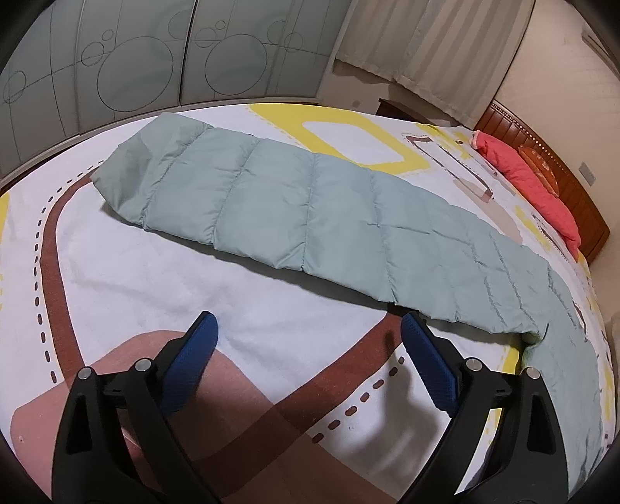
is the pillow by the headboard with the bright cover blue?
no, it's red
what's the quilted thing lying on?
It's lying on the patterned bedsheet.
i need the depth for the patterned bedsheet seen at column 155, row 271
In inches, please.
4.6 in.
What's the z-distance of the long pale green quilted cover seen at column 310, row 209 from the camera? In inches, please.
6.7 in.
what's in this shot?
A gripper's two fingers over a bed with a patterned sheet and a pale grey-green quilted item on it, with pillows, a wooden headboard, curtains and a panelled wall or wardrobe behind.
